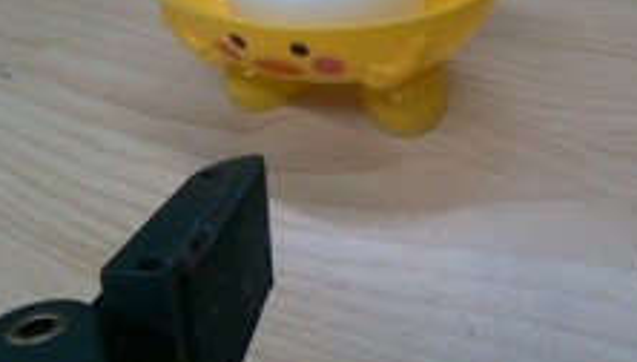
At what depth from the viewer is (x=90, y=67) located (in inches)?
11.34

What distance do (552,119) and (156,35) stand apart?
0.583ft

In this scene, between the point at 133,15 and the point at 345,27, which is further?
the point at 133,15

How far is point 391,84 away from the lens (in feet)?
0.63

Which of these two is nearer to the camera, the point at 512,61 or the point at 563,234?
the point at 563,234

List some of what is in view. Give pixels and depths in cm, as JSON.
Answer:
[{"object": "yellow dish", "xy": [328, 47], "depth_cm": 18.3}]

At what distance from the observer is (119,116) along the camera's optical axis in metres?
0.26

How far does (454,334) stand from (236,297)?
0.335 feet

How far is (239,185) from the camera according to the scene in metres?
0.10

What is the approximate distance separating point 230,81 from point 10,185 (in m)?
0.09

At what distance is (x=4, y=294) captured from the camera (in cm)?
22.3

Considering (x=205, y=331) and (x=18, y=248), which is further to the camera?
(x=18, y=248)

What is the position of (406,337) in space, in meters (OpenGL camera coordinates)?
(0.026, -0.045, -0.178)

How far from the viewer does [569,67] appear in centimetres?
22.3

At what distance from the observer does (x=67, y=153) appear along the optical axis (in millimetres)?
257

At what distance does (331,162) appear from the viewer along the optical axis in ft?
0.73

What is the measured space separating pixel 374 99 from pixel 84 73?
0.14m

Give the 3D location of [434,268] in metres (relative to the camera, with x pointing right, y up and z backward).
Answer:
(0.036, -0.027, -0.188)
